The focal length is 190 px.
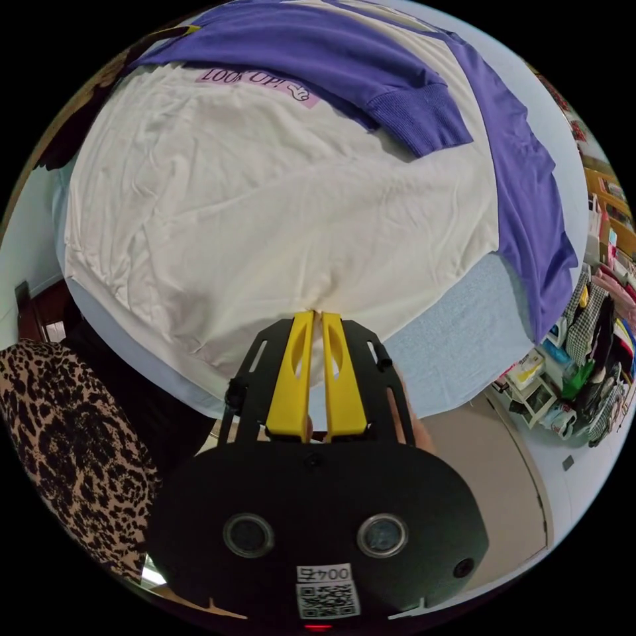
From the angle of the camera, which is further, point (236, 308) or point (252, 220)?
point (236, 308)

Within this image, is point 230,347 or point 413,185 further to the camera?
point 230,347

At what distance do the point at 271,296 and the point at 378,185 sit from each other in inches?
5.96

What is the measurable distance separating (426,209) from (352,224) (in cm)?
8.0

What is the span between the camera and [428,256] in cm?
16.5

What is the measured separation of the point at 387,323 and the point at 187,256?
235 mm

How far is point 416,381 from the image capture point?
0.849 ft

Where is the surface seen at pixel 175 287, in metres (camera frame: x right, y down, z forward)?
(-0.161, -0.042, 0.176)

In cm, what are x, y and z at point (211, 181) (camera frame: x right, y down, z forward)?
(-9.9, -13.6, 12.8)

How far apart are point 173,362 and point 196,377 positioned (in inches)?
1.77

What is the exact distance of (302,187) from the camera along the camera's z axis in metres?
0.14

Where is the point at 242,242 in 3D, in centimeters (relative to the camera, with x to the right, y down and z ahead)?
(-6.9, -7.8, 15.8)

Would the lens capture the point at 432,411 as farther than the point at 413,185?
Yes

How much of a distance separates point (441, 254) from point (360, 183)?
111 millimetres

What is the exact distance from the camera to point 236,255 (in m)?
0.17

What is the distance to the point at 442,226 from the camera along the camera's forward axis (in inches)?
5.86

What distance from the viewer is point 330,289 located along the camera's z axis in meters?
0.19

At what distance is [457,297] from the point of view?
0.621 feet

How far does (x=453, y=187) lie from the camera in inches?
4.96

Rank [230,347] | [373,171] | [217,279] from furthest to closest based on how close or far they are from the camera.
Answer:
[230,347], [217,279], [373,171]

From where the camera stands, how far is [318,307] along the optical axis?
19.6 cm

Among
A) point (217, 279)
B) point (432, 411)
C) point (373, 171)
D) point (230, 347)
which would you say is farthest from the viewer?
point (432, 411)

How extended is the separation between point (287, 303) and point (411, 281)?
0.13 metres
